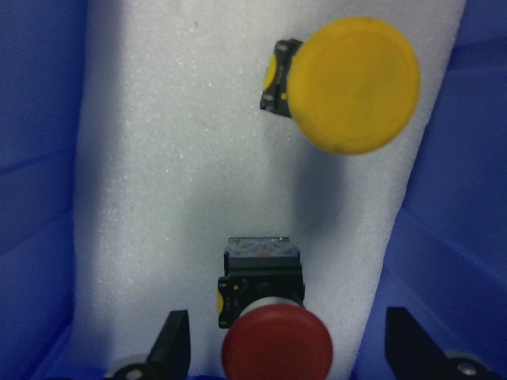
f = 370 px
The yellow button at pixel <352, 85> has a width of 3.6 cm.
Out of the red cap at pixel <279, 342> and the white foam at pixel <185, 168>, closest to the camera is the red cap.
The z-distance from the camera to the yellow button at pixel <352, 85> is 10.0 cm.
